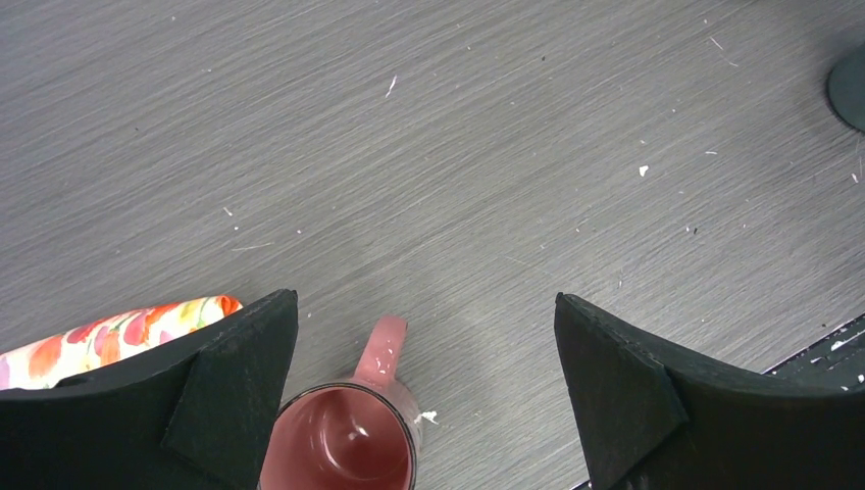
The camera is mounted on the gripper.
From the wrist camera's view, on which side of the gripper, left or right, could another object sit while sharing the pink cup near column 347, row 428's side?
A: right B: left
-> B
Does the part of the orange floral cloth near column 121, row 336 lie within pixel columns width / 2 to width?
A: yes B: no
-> B
